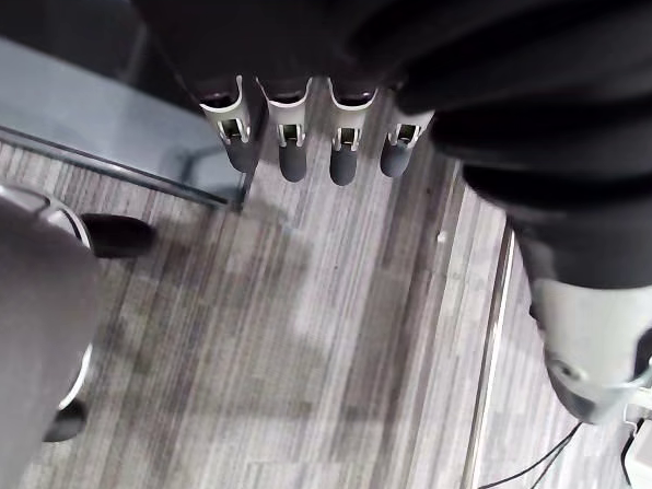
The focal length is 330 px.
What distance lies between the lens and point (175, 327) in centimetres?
55.6

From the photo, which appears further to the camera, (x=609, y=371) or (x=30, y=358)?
(x=30, y=358)

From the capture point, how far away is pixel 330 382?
2.200 ft

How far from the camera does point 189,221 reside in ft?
1.86

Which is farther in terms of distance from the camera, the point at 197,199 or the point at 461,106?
the point at 197,199

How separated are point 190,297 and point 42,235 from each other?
1.281ft

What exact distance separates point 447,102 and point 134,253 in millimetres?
559

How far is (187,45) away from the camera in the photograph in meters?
0.07

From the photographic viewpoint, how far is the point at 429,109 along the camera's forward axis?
0.07m

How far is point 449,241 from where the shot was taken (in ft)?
2.63

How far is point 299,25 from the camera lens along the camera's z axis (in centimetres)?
6.7

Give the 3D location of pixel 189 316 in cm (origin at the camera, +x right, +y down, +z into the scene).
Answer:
(-23.1, 12.3, 56.5)

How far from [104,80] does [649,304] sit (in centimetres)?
51.4

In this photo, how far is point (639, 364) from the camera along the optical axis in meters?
0.10

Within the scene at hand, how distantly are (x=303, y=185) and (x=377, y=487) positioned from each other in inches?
26.43

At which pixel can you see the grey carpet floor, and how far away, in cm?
(299, 344), 64.3 cm

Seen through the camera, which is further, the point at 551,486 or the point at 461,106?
the point at 551,486

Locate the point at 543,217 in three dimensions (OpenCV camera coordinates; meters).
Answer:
(0.049, -0.006, 0.074)
